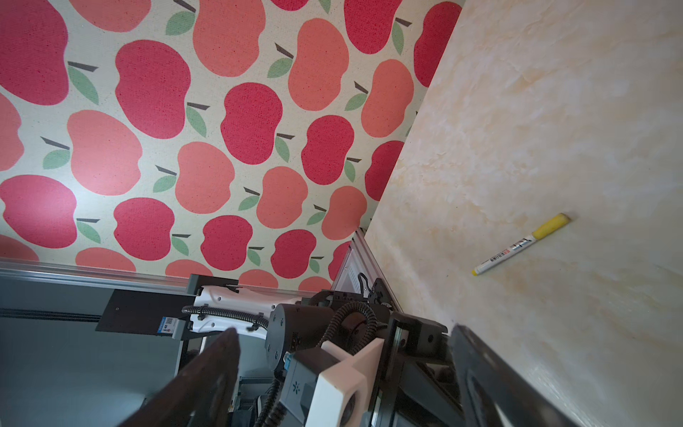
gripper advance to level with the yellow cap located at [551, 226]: 7.2 inches
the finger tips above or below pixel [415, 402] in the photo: above
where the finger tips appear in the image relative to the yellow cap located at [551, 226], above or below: below
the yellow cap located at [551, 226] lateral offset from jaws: 10.0 inches right
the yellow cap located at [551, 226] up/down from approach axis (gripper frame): 2.6 inches down
